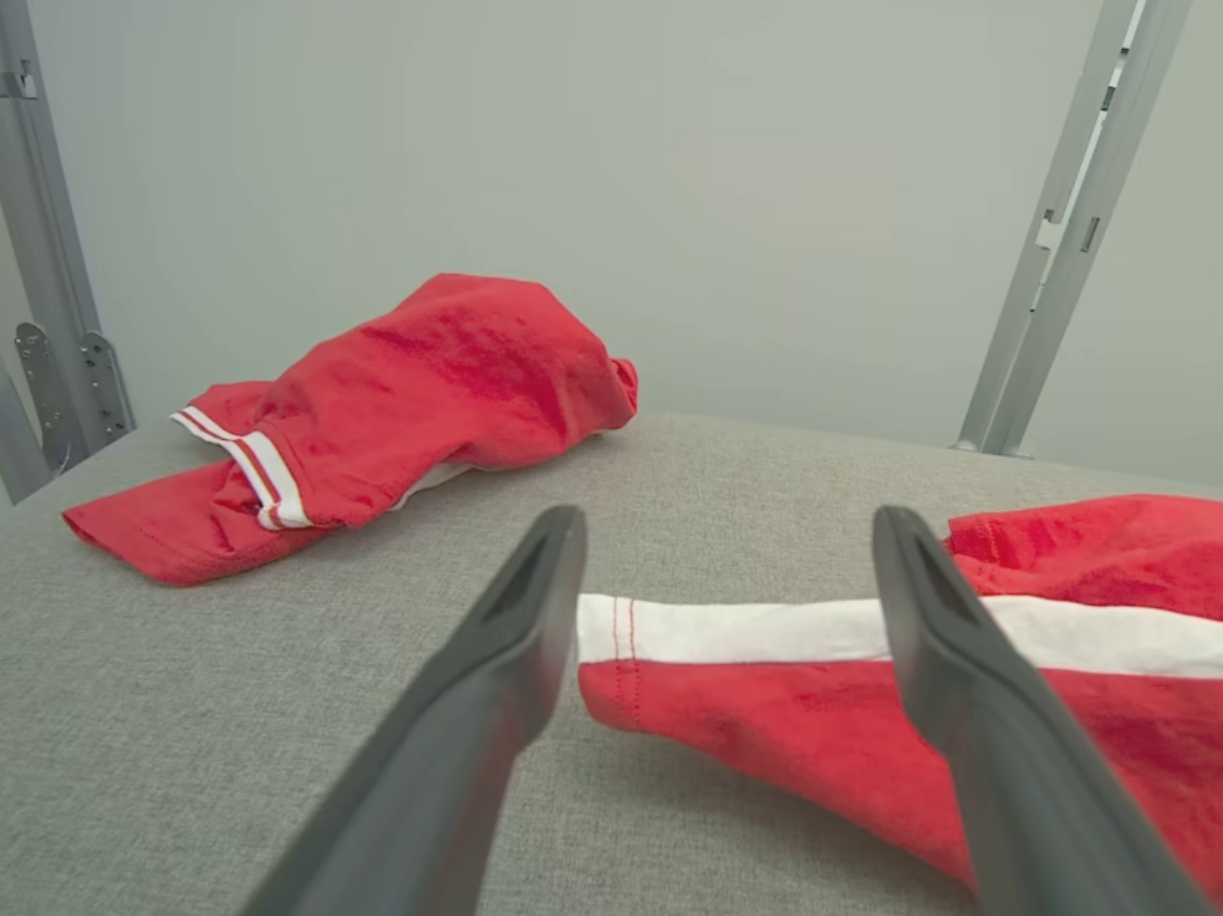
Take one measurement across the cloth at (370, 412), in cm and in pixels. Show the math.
Physical span ≈ 23.8 cm
Edge pixels: (68, 523), (590, 332)
Apparent span = √((590 - 68)² + (523 - 332)²) = 556 px
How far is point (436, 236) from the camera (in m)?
0.709
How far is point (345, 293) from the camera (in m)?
0.735
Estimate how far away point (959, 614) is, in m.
0.085
